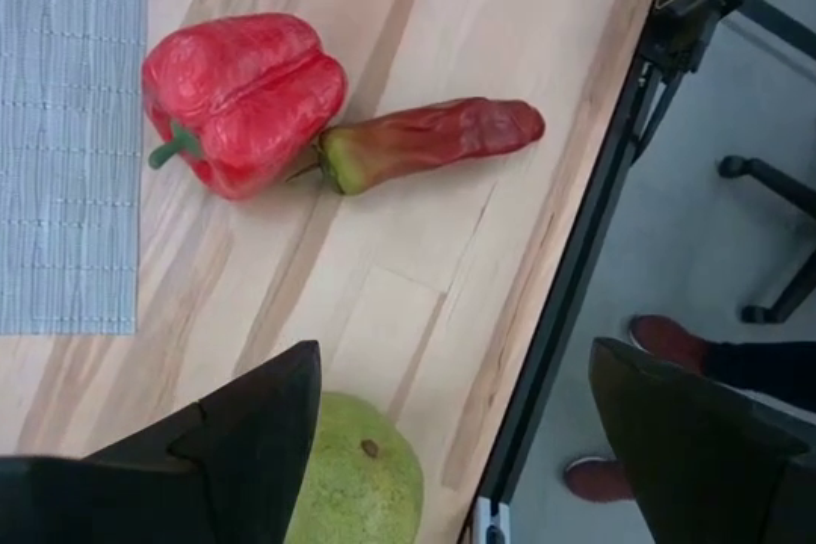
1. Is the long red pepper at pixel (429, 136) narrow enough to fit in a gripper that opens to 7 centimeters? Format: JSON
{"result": true}
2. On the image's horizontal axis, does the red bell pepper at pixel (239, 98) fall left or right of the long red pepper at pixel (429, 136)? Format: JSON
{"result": "left"}
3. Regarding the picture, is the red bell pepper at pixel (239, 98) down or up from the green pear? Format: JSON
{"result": "up"}
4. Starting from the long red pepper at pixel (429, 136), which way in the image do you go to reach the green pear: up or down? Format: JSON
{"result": "down"}
